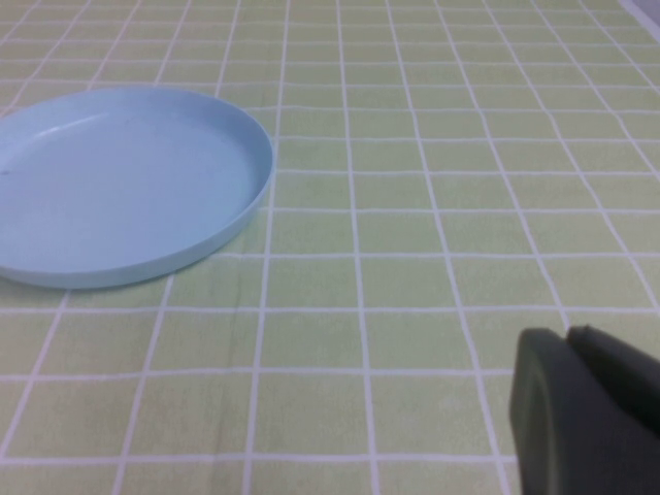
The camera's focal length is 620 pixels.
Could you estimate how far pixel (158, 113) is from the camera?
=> ~46.6 centimeters.
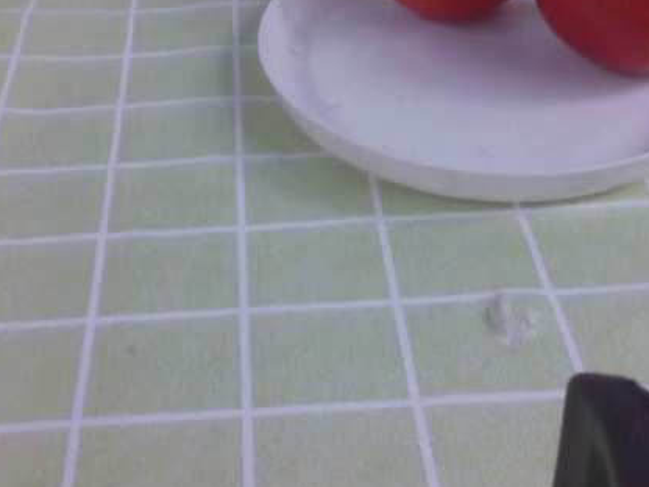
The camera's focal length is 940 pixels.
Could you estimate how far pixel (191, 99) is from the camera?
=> ~38.4 centimeters.
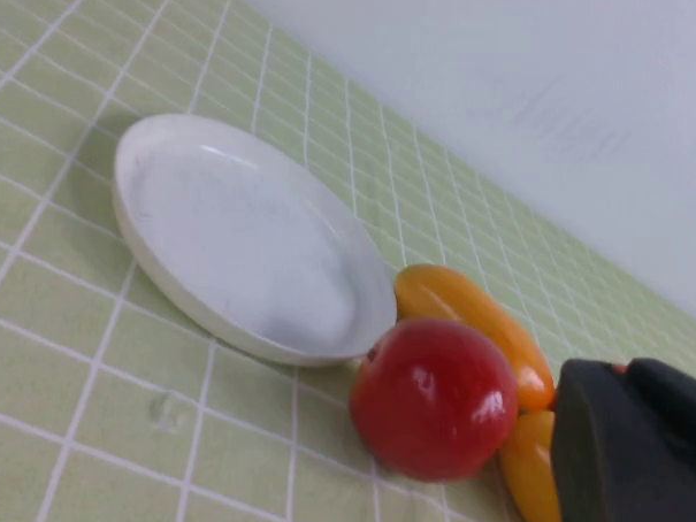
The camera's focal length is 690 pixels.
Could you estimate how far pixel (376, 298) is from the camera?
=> ~43.3 centimeters.
